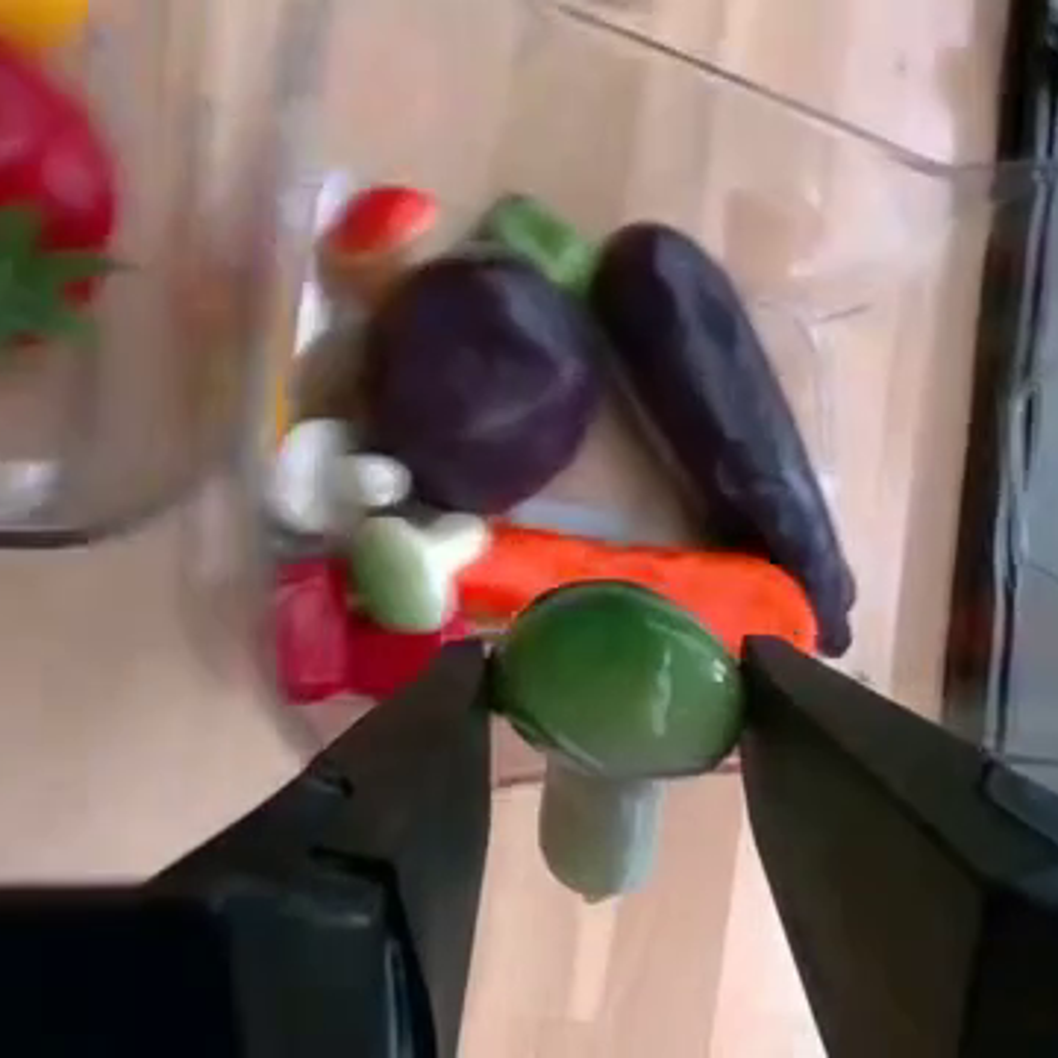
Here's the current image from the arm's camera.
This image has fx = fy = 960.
the aubergine at x=665, y=298 width across ... 3.8 centimeters.
the aubergine at x=665, y=298 longest visible dimension ... 16.4 centimeters.
closest between the aubergine at x=665, y=298 and the small green-capped mushroom toy at x=612, y=671 ... The small green-capped mushroom toy.
